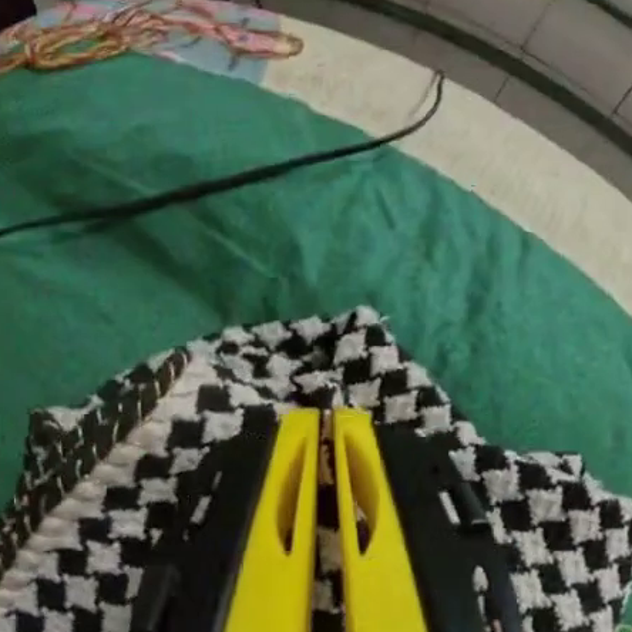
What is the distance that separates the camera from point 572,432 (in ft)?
0.80

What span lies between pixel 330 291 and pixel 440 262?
0.09 metres

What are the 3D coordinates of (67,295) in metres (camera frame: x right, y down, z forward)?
(-0.181, -0.024, 0.267)

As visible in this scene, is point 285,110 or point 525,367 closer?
point 525,367

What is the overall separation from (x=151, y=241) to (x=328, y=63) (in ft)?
1.08

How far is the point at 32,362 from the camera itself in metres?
0.24

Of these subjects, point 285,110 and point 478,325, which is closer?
point 478,325

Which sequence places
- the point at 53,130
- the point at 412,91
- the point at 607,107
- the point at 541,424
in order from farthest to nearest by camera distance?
the point at 607,107
the point at 412,91
the point at 53,130
the point at 541,424

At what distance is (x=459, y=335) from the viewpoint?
0.883 ft

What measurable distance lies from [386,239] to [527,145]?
296 millimetres

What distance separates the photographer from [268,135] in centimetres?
34.2

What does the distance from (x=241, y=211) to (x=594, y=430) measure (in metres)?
0.31

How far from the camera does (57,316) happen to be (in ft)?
0.84

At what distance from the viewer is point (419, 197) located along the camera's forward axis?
12.83 inches

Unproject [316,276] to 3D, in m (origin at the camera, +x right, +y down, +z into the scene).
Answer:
(0.000, -0.028, 0.281)

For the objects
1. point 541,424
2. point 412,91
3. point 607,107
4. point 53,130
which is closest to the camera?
point 541,424

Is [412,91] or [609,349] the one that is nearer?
[609,349]

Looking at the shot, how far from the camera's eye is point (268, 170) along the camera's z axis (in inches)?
12.31

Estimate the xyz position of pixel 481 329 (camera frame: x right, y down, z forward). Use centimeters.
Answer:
(11.8, 0.6, 27.3)

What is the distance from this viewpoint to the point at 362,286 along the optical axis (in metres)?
0.28

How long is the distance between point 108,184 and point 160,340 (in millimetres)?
153

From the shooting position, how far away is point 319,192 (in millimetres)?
313

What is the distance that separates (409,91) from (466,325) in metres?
0.33
